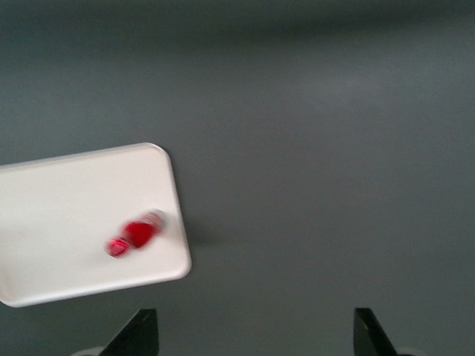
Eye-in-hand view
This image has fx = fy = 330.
What's the depth of the bottle at [141, 229] in this frame, in meters?

about 0.517 m

I'm wondering whether the bottle at [141, 229] is less wide than 0.02 m.

no

